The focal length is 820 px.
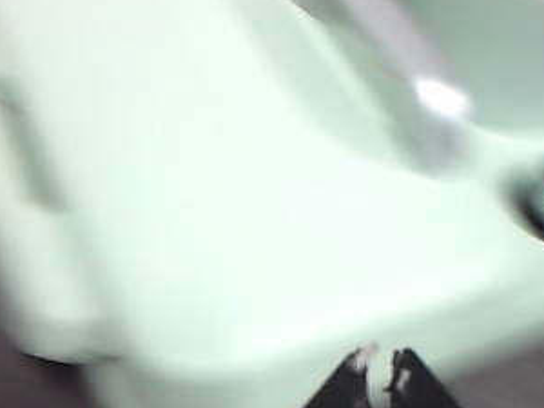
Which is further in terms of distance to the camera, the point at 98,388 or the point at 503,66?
the point at 503,66

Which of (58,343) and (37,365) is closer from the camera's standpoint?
(58,343)

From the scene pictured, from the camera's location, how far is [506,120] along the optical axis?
1.338 feet

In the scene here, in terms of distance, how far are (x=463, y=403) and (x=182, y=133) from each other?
0.566 feet

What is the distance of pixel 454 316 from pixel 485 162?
0.338ft

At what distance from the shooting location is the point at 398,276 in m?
0.30

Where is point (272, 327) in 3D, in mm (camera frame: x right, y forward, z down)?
(0, 281, 42)

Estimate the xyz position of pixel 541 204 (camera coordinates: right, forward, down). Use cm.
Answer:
(12.2, 36.2, 0.0)

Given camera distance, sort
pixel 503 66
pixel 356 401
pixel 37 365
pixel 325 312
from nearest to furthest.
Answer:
pixel 356 401 → pixel 325 312 → pixel 37 365 → pixel 503 66

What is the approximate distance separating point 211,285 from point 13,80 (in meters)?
0.13

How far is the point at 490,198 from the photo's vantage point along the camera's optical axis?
13.06 inches

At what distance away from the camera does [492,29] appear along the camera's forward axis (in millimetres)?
371

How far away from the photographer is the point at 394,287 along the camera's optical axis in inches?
11.74

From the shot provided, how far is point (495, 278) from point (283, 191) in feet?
0.29

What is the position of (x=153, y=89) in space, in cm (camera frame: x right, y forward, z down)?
(-4.8, 34.6, -4.7)

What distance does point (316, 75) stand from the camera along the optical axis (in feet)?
1.20

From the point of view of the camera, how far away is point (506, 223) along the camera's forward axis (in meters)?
0.33

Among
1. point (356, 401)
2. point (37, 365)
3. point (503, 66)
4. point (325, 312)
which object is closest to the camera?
point (356, 401)

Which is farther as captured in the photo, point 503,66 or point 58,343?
point 503,66

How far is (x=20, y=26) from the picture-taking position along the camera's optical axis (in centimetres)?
36.1

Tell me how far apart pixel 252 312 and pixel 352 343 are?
3.8 centimetres

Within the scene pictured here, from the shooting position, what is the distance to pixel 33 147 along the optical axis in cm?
32.9

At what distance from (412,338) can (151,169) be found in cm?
11.7
